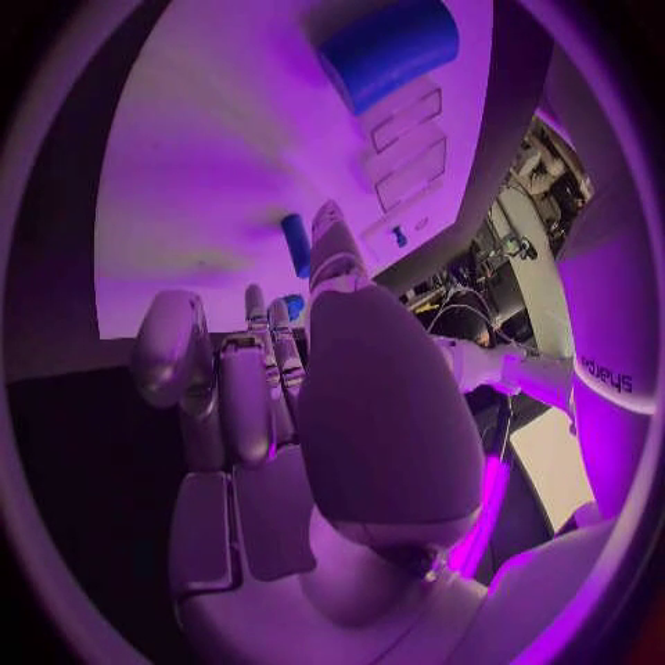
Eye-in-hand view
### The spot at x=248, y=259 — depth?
Its depth is about 16.0 cm.

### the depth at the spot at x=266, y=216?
Approximately 12.9 cm.

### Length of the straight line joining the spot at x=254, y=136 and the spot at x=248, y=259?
Around 9.6 cm.

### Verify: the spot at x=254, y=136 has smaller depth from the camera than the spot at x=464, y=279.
Yep

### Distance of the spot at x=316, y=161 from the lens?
Looks like 10.7 cm.

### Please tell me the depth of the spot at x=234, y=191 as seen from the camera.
That's 9.8 cm.

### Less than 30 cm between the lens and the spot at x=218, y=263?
Yep

